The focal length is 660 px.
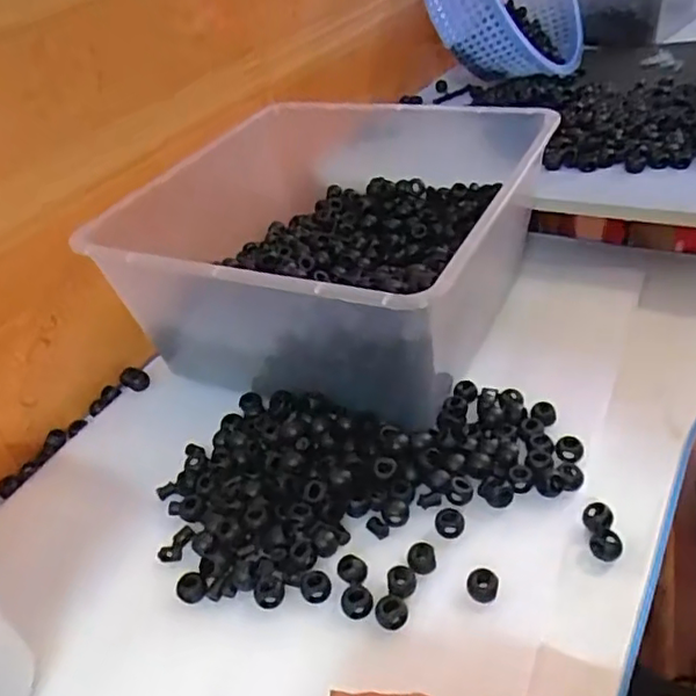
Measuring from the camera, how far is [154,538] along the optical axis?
0.432 m

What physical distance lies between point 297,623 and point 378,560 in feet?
0.193

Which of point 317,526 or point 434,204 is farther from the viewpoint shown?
point 434,204

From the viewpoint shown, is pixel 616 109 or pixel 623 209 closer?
pixel 623 209

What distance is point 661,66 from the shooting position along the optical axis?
0.842 m

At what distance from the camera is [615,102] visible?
0.733 meters

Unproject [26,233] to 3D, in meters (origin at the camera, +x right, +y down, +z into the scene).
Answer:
(-0.292, -0.104, 0.593)

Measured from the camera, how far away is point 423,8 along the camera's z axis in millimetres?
905

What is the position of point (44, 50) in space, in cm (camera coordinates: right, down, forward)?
(-25.0, -24.5, 53.5)

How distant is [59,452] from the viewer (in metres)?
0.519

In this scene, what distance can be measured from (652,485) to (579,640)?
0.389 feet

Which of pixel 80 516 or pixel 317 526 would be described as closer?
pixel 317 526

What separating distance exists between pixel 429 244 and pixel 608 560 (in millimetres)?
317

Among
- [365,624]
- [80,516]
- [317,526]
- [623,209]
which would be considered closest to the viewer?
[365,624]

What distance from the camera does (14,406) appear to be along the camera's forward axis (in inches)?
20.04

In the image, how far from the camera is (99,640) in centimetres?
38.2

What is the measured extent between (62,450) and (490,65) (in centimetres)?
69.9

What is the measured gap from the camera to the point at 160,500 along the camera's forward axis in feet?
1.493

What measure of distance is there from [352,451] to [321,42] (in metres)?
0.595

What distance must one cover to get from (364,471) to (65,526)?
0.211 metres

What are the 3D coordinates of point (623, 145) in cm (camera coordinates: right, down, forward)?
(27.3, -20.0, 64.3)

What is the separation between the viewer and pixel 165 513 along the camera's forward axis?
44.6 cm

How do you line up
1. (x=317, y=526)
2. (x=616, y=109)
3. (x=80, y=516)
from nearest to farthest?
(x=317, y=526), (x=80, y=516), (x=616, y=109)
